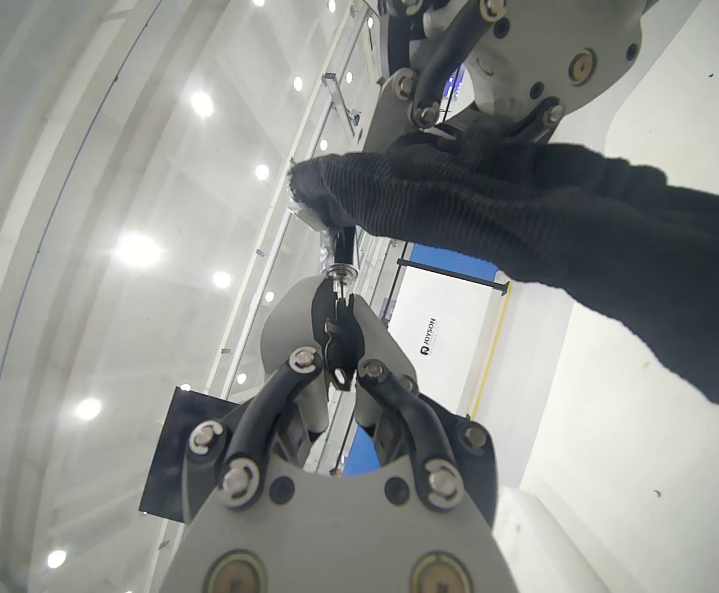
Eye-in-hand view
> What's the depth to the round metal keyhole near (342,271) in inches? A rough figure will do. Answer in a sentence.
The depth is 5 inches.
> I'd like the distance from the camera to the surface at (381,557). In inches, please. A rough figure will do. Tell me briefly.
Estimated at 2 inches.
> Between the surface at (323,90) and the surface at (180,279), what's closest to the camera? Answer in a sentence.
The surface at (180,279) is in front.
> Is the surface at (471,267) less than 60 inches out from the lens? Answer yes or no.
no
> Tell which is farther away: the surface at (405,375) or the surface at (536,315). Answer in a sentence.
The surface at (536,315) sits farther back.
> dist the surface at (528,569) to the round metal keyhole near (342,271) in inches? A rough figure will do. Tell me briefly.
roughly 16 inches
